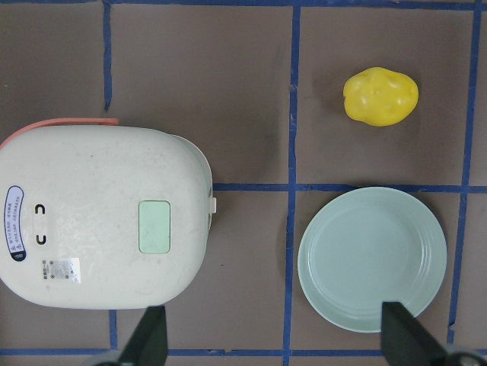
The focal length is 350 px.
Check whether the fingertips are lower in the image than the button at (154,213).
Yes.
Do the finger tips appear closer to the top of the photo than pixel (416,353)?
Yes.
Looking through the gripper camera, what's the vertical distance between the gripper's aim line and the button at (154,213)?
About 2.2 centimetres up.
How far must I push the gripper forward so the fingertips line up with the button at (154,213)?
That'd be 13.4 centimetres.
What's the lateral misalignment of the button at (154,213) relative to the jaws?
Should be 8.7 centimetres left.
